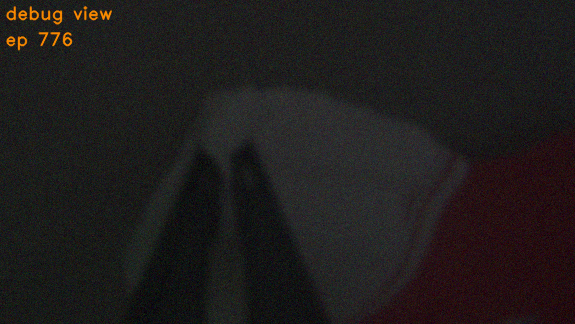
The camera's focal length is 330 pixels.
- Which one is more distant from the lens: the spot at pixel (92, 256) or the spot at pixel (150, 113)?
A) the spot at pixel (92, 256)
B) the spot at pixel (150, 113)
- B
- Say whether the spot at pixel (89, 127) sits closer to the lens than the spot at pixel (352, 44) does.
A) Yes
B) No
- A
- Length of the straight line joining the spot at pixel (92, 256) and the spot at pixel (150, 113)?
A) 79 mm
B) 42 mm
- A
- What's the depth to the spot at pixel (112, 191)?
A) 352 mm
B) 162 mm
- B
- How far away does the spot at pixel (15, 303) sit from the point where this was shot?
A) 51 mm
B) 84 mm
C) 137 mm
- C
